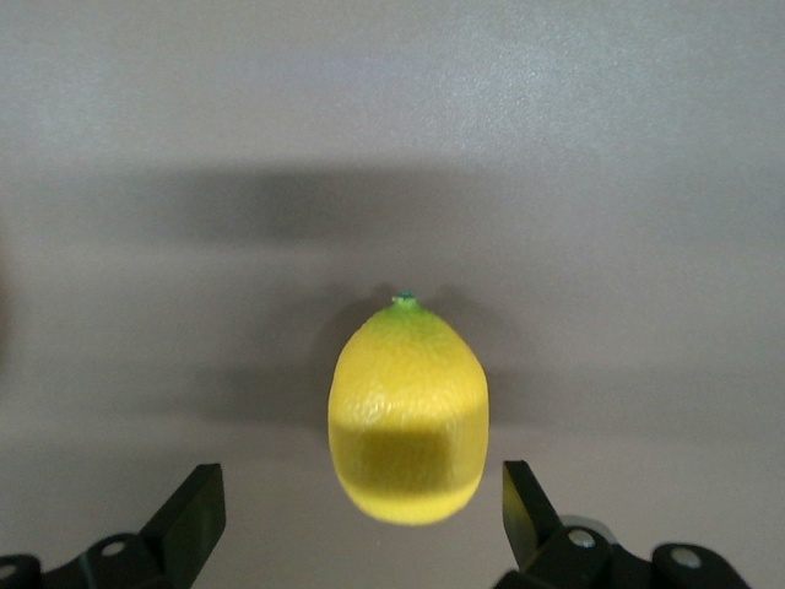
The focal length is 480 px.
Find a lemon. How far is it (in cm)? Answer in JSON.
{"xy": [407, 410], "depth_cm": 16.0}
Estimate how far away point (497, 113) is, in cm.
18.2
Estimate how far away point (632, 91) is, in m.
0.176
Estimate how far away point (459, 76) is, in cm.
17.9
